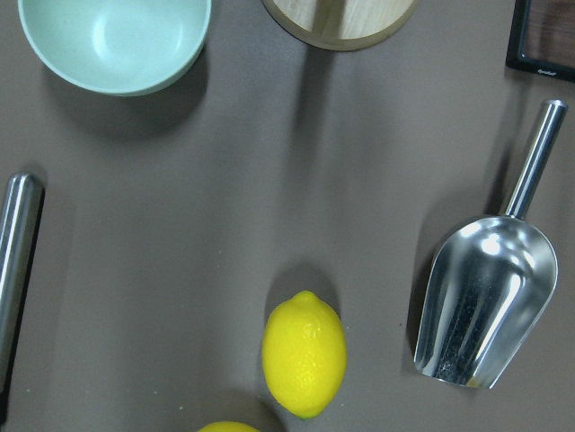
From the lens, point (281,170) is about 356 mm away.
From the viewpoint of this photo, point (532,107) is 372 mm away.
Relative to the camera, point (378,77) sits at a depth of 364 mm.
